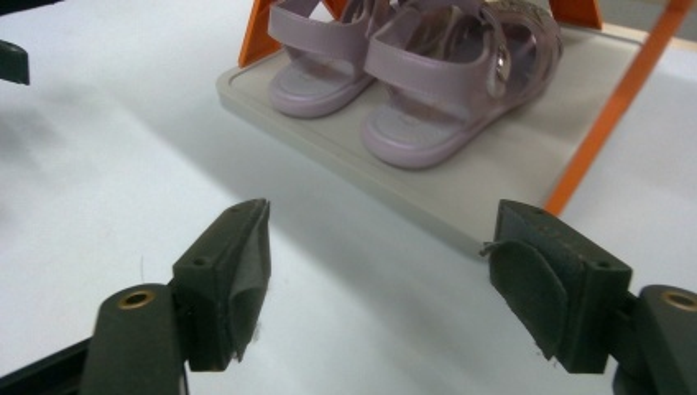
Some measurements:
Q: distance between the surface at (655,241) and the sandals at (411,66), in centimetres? The distance is about 14.4 centimetres.
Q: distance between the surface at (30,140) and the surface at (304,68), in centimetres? The distance is about 19.6 centimetres.
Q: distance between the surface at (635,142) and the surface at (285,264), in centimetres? The distance is about 22.0 centimetres.
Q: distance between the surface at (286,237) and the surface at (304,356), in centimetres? The distance is about 6.0 centimetres.
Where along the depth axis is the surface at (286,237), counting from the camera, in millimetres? I'd estimate 182 millimetres.
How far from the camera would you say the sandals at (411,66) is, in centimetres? Looks like 17.1 centimetres.
